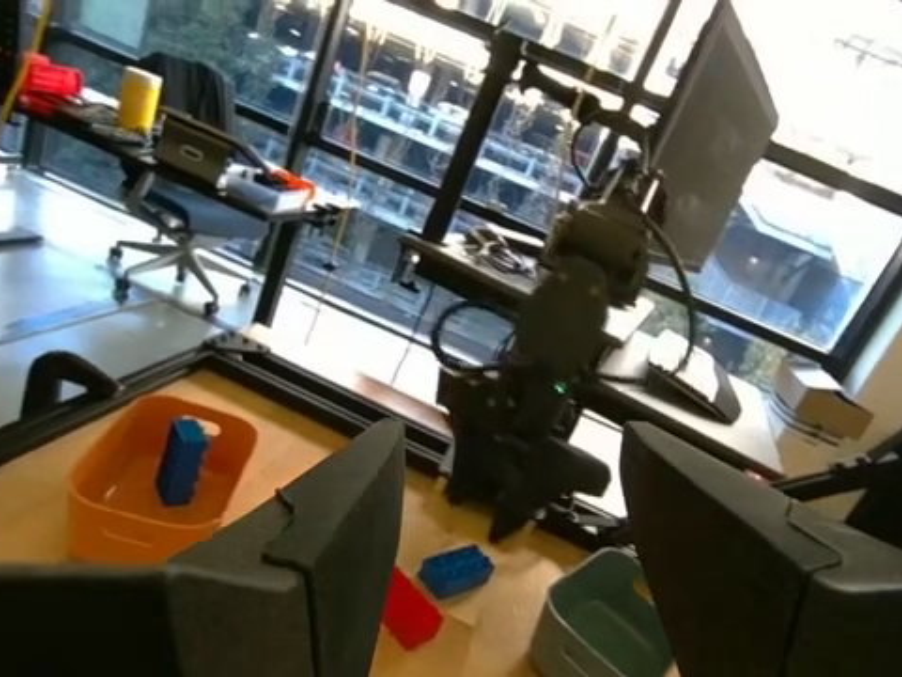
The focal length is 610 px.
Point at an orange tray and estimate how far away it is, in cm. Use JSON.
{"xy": [128, 529], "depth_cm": 39.7}
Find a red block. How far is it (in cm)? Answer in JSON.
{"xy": [412, 619], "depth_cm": 46.7}
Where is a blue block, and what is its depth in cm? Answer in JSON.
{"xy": [186, 442], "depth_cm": 48.8}
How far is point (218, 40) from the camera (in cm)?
349.4
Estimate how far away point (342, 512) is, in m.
0.07
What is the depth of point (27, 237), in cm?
302.7
